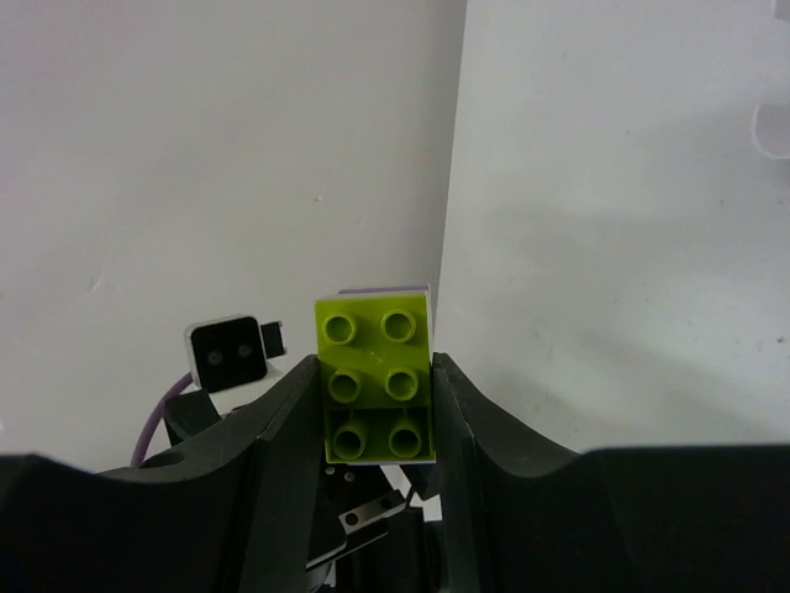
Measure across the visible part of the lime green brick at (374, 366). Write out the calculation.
Actual size ~ 4.6 cm
Opposite edges: (371, 294), (379, 461)
Size in the image = sqrt((379 - 371)**2 + (461 - 294)**2) = 167 px
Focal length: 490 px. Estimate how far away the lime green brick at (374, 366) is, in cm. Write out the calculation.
Depth = focal length * actual size / size in the image = 490 * 4.6 / 167 = 13.5 cm
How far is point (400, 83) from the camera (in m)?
0.67
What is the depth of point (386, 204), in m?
0.69
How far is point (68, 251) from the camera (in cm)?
59.4
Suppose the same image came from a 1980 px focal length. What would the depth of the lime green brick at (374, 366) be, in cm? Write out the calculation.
Depth = focal length * actual size / size in the image = 1980 * 4.6 / 167 = 54.5 cm
